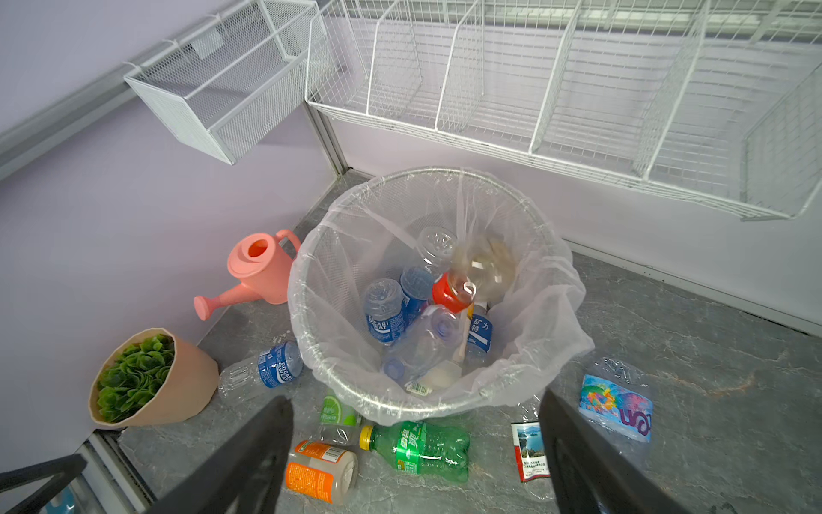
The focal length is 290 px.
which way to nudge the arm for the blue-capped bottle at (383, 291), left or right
Left.
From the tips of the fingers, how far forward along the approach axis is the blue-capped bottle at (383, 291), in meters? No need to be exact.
Approx. 0.29 m.
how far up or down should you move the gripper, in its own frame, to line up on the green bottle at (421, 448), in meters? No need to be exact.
Down 0.32 m.
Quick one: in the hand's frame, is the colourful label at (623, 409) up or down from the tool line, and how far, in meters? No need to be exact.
Down 0.27 m.
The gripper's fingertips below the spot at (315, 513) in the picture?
No.
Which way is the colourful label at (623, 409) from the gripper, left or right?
Right.
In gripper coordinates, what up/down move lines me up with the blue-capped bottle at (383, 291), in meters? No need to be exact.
Down 0.15 m.
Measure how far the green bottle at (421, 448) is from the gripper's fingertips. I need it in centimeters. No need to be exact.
Approx. 37 cm.
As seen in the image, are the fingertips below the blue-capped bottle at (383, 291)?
Yes.
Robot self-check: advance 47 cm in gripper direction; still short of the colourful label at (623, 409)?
No.
